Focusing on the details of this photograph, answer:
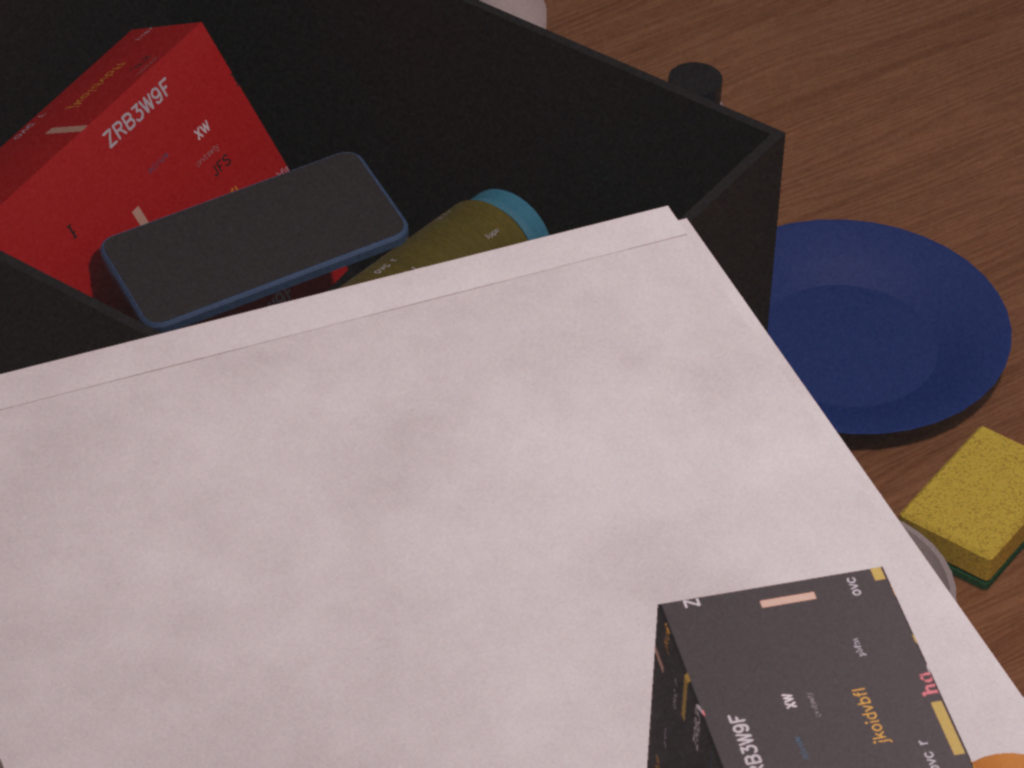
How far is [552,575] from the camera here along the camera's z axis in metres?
0.96

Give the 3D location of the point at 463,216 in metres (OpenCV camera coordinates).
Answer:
(-0.025, -0.085, 1.616)

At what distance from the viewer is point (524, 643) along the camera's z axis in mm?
936

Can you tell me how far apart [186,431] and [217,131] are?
683mm

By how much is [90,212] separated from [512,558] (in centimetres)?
69.7

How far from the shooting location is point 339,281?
180.3 centimetres

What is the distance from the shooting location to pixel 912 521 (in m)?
1.64

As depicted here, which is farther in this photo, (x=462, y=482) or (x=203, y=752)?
(x=462, y=482)

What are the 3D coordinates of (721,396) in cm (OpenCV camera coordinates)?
(6.7, 0.4, 101.7)

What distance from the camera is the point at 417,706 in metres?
0.92

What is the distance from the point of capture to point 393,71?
1.70 m

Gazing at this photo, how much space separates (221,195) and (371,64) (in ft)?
0.37

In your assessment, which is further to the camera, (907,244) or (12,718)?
(907,244)

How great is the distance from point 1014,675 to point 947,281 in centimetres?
28.7

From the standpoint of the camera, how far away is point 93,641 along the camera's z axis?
3.066 feet

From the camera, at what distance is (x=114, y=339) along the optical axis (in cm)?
145.8

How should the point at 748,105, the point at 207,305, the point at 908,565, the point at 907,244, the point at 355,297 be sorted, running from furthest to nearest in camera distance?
1. the point at 748,105
2. the point at 907,244
3. the point at 207,305
4. the point at 355,297
5. the point at 908,565
